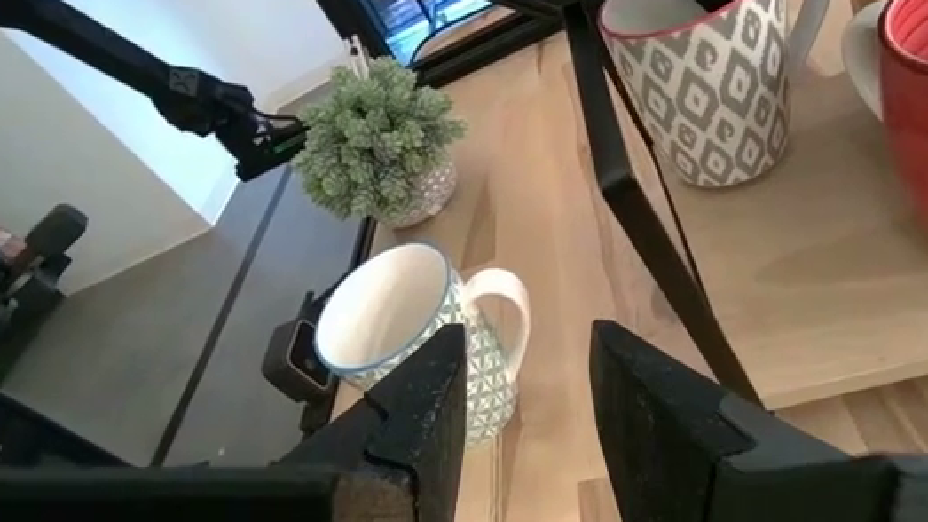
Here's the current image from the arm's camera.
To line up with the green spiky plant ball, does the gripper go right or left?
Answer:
left
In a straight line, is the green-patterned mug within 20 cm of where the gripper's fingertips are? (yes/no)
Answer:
no
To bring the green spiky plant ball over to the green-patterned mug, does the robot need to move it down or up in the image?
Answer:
down
